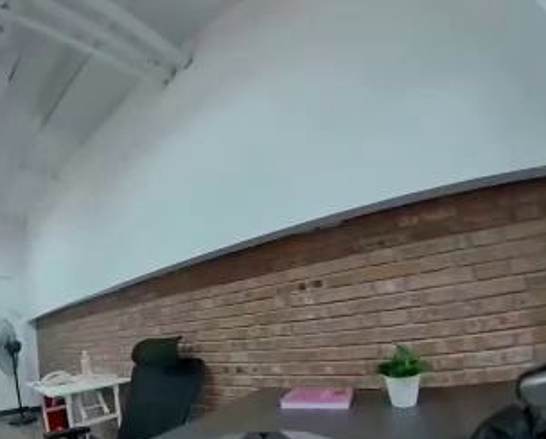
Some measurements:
### What's the camera depth reading for the spot at x=92, y=277?
[A] 12.2 feet
[B] 25.1 feet
[C] 5.9 feet
[D] 2.9 feet
C

### I need to know which of the spot at x=246, y=258 and the spot at x=96, y=288 is farther from the camera.
[A] the spot at x=246, y=258
[B] the spot at x=96, y=288
B

### What's the distance from my viewpoint to the spot at x=498, y=234?
[A] 11.8 feet
[B] 4.3 feet
[C] 7.2 feet
[D] 2.6 feet
D

### Now determine: the spot at x=42, y=295 or the spot at x=78, y=283, which is farther from the camera?
[A] the spot at x=42, y=295
[B] the spot at x=78, y=283
A

### Check whether the distance from the camera to the spot at x=363, y=168 exceeds 2 feet.
[A] Yes
[B] No
A

